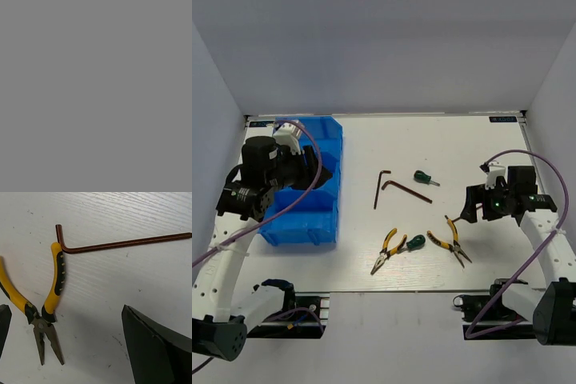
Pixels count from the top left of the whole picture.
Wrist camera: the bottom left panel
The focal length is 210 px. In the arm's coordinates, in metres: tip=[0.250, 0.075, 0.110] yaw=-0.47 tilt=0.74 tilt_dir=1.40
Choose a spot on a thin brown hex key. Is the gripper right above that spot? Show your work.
Thin brown hex key: at (128, 242)
Going straight down, the gripper lands at: (91, 285)
Offset right in the picture ≈ 0.040 m
Offset up in the picture ≈ 0.049 m
Picture right, in the arm's axes = (cos(yaw), sin(yaw)) = (cos(-0.47), sin(-0.47)) = (0.892, -0.453)
Picture up, in the arm's axes = (-sin(yaw), cos(yaw)) = (0.453, 0.892)
Move = offset right × picture right + offset up × picture up = 0.040 × (0.892, -0.453) + 0.049 × (0.453, 0.892) = (0.058, 0.026) m
New position = tip + move = (0.250, 0.075) + (0.058, 0.026) = (0.308, 0.101) m
Length of the move = √(0.058² + 0.026²) = 0.064 m
Lined up (within 0.02 m)? 0.064 ≥ 0.02, so no
